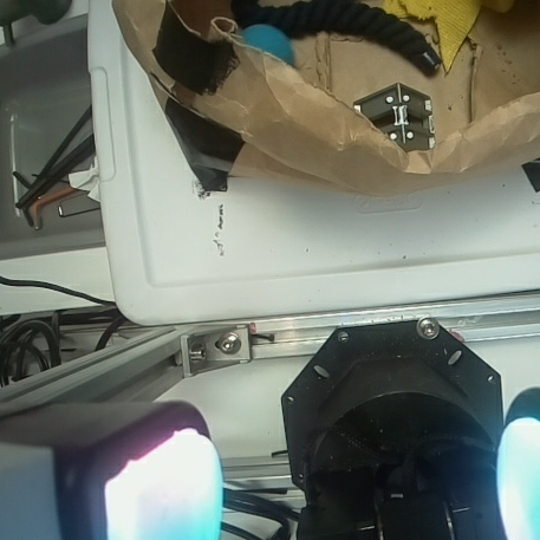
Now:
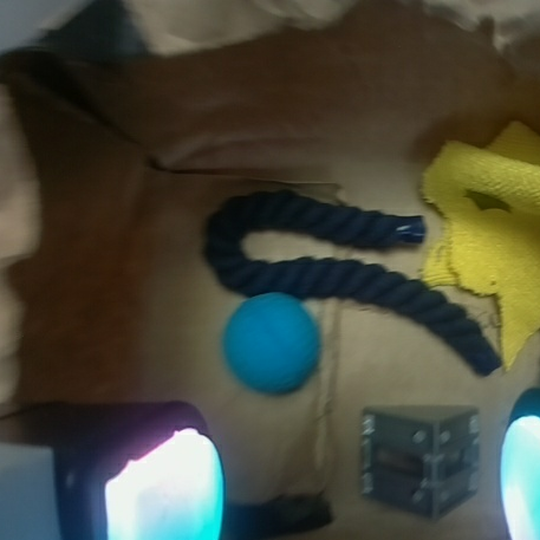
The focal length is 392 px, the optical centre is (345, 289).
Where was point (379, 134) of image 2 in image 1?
out of view
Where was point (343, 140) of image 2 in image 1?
out of view
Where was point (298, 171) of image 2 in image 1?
out of view
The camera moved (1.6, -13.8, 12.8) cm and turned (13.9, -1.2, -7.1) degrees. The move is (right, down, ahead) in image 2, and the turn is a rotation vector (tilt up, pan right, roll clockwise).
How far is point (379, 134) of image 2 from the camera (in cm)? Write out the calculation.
Match in image 1: out of view, so can't triangulate
Estimated depth ≈ 22.1 cm
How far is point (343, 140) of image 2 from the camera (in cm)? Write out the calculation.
Match in image 1: out of view, so can't triangulate
Estimated depth ≈ 22.3 cm
